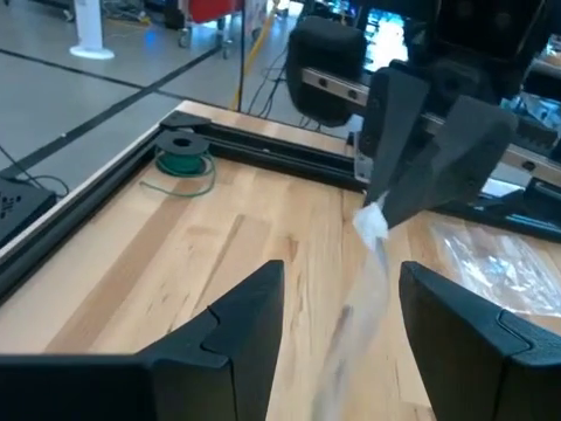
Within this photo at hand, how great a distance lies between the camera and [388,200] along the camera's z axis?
162mm

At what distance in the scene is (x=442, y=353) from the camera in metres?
0.076

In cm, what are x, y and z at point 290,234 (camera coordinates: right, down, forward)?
(1.3, 2.8, 45.0)

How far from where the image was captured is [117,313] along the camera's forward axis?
32.0 cm

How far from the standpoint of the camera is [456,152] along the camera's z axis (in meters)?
0.168

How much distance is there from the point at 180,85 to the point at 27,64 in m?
0.992

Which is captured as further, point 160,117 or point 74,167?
point 160,117

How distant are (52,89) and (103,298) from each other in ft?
8.478

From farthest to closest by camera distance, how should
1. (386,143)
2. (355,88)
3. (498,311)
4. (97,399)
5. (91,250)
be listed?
(91,250) → (355,88) → (386,143) → (498,311) → (97,399)

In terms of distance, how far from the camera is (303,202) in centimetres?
51.1

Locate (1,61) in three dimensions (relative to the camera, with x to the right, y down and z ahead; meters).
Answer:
(-1.835, -0.985, 2.631)

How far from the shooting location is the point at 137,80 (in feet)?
9.357

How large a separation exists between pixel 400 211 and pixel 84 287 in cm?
28.9

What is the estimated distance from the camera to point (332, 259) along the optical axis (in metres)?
0.427

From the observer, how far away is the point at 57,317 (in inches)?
12.16

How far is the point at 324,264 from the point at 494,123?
274mm

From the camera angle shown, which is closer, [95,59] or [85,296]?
[85,296]

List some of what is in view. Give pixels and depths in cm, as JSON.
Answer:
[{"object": "green roll", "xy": [179, 145], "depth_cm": 53.0}]
